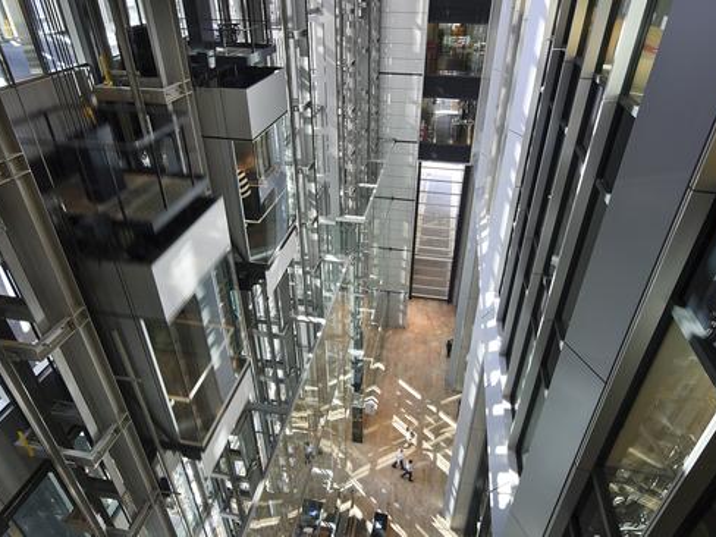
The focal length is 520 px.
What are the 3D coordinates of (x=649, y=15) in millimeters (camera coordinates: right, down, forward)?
(2687, -2335, 4754)

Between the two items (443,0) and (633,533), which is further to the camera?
(443,0)

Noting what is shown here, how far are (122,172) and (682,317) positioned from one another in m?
4.36

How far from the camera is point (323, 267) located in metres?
11.1

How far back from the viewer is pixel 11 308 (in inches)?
132

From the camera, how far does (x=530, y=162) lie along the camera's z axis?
9.27 meters

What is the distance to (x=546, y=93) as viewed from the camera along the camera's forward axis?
849cm

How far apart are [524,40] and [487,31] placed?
5879 mm

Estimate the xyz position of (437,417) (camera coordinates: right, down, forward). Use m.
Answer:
(2.71, 5.03, 17.50)

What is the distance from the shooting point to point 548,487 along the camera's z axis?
5874 millimetres

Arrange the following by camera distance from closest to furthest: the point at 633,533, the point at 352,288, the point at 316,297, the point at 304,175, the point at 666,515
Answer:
the point at 666,515 → the point at 633,533 → the point at 304,175 → the point at 316,297 → the point at 352,288

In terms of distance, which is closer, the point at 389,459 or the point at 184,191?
the point at 184,191

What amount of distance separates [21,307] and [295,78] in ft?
18.2

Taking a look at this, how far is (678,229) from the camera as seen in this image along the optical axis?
3.57m

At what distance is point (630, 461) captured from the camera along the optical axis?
451cm

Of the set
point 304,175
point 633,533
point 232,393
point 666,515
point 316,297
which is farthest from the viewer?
point 316,297

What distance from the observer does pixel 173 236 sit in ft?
13.2

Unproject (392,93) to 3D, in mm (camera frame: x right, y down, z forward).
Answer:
(1141, -5784, 17097)

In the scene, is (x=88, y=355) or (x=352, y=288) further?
(x=352, y=288)

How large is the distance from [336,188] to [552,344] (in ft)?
19.9

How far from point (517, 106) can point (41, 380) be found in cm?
949

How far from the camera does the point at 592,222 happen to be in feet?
19.3

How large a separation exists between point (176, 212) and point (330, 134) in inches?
276
